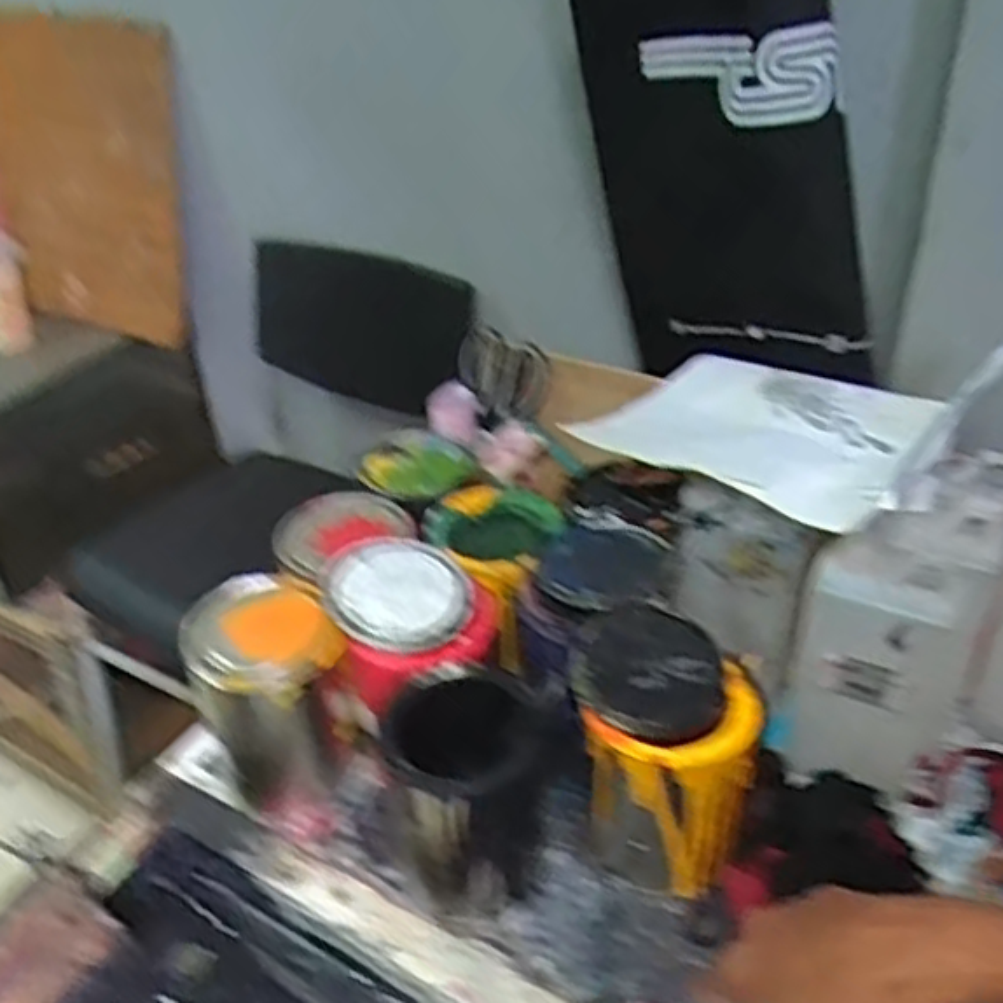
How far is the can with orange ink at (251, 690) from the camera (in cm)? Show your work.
Opposite edges: (260, 572), (260, 807)
True size ≈ 17.7 cm
Apparent size = 807 − 572 = 235 px
Focal length ≈ 1010 px
Depth = focal length × true size / apparent size = 1010 × 17.7 / 235 = 76.1 cm
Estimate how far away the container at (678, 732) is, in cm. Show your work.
Opposite edges: (652, 604), (691, 899)
True size ≈ 20.9 cm
Apparent size = √((691 − 652)² + (899 − 604)²) = 298 px
Depth = focal length × true size / apparent size = 1010 × 20.9 / 298 = 70.8 cm
